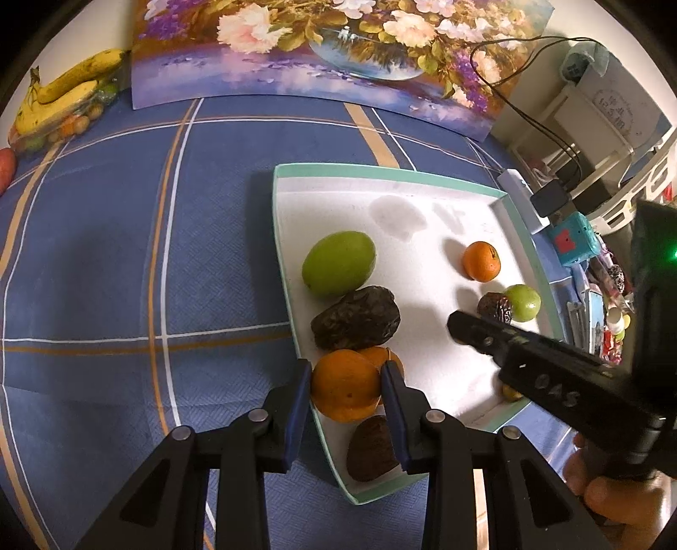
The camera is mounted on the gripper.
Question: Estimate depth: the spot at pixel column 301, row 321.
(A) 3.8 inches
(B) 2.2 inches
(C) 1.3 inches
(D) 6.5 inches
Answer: (D)

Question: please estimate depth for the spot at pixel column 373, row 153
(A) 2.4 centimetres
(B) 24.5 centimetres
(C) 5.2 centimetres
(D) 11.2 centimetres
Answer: (B)

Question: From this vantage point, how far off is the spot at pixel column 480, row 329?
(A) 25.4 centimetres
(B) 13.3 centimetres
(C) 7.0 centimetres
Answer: (B)

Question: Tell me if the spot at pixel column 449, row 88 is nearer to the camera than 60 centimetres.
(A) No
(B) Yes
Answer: (B)

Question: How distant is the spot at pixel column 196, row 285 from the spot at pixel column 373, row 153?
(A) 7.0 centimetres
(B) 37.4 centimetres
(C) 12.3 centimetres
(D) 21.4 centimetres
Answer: (D)

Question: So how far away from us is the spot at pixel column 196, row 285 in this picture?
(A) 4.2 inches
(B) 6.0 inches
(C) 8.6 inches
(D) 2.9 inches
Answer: (B)

